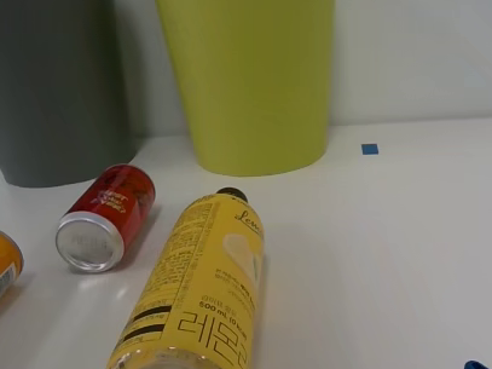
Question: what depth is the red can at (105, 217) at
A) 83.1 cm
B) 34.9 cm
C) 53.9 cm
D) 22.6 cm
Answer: B

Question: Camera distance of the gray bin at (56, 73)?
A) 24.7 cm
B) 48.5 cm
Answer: B

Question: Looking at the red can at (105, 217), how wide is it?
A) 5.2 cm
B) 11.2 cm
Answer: A

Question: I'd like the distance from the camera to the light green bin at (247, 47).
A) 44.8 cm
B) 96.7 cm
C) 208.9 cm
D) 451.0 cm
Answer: A

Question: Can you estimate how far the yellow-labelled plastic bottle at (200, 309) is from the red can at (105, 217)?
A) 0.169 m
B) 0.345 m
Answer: A

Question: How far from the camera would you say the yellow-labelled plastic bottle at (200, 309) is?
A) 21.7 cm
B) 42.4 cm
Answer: A

